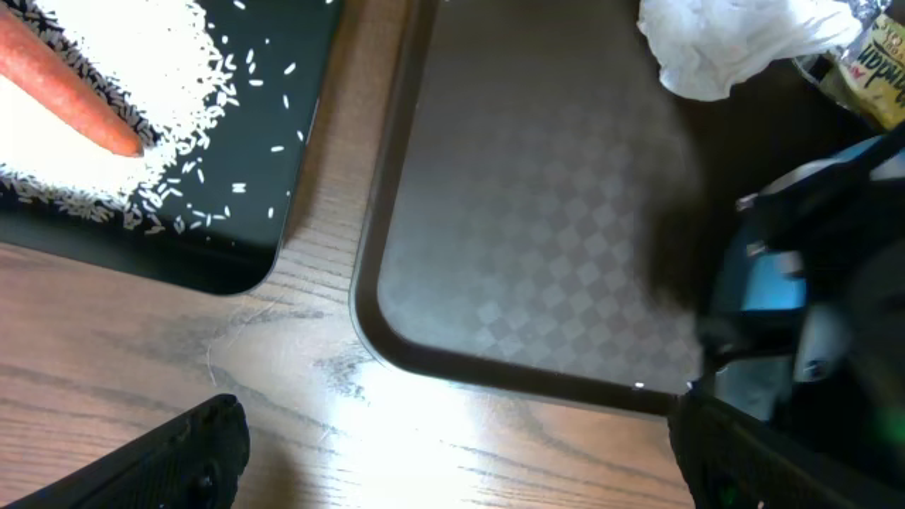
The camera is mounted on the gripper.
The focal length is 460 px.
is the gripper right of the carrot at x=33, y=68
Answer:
Yes
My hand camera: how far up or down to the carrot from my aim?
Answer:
5.7 cm up
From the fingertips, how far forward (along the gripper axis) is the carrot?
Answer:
15.5 cm
